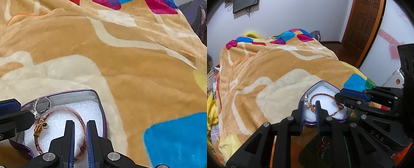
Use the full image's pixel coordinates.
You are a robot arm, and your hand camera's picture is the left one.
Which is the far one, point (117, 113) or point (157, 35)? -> Point (157, 35)
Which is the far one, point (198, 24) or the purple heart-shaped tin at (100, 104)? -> Point (198, 24)
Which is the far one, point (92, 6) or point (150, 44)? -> Point (92, 6)
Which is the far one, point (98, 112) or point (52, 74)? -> Point (52, 74)
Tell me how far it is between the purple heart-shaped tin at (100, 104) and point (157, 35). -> 35.2cm
